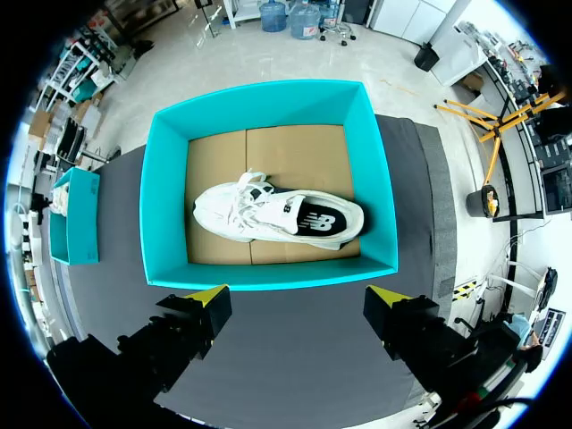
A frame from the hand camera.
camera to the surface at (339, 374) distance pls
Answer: Estimated at 34.2cm.
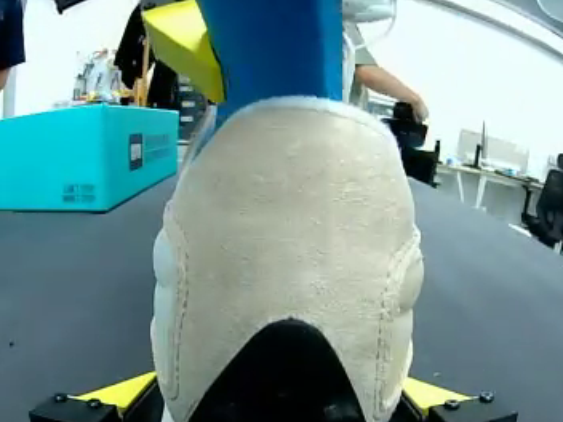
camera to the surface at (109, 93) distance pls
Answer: Estimated at 295.6cm.
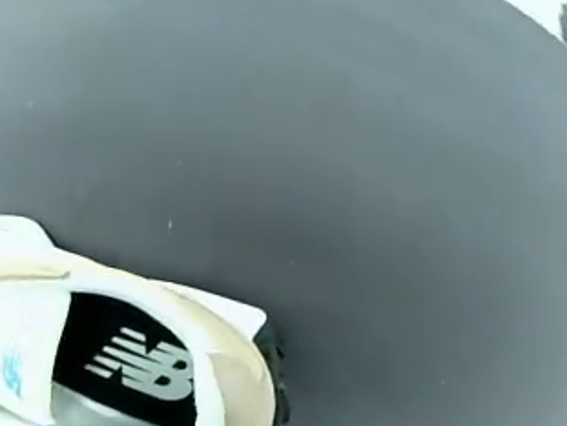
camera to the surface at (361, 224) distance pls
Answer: Estimated at 23.1cm.
